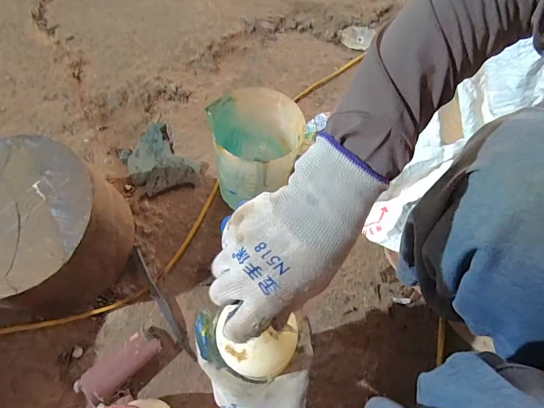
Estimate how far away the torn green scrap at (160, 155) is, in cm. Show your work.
Opposite edges: (143, 132), (198, 185)
Actual size ≈ 14.9 cm
Apparent size = √((198 − 143)² + (185 − 132)²) = 76 px
Focal length ≈ 350 px
Distance from the camera = focal length × actual size / apparent size = 350 × 14.9 / 76 = 68.6 cm
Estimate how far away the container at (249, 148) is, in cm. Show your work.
Opposite edges: (235, 89), (235, 209)
Actual size ≈ 19.9 cm
Apparent size = 209 − 89 = 120 px
Distance from the camera = focal length × actual size / apparent size = 350 × 19.9 / 120 = 58.0 cm
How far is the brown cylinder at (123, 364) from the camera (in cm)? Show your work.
Opposite edges: (88, 406), (159, 339)
Actual size ≈ 14.5 cm
Apparent size = √((159 − 88)² + (406 − 339)²) = 98 px
Distance from the camera = focal length × actual size / apparent size = 350 × 14.5 / 98 = 51.8 cm
